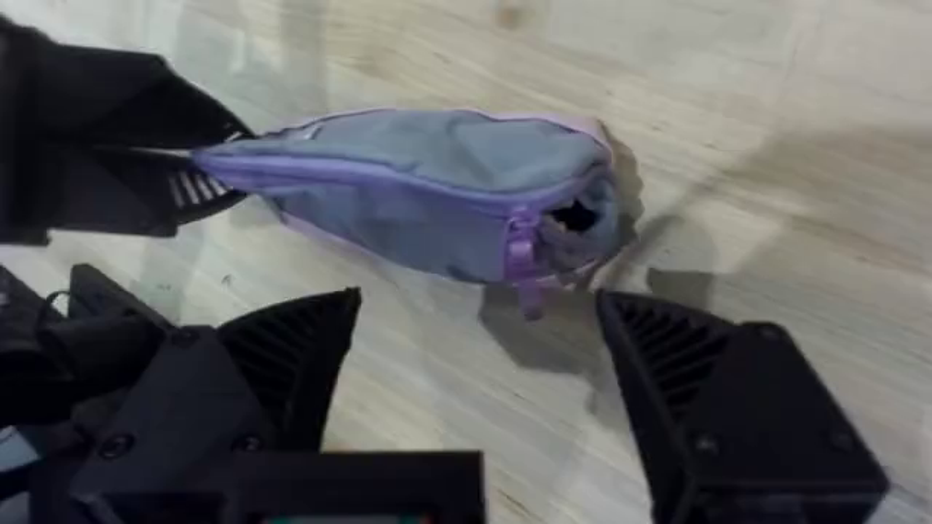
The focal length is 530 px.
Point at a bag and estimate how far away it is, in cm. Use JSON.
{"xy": [468, 191], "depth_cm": 20.1}
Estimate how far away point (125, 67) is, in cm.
25.9
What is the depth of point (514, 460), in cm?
30.6
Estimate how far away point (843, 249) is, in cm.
22.1
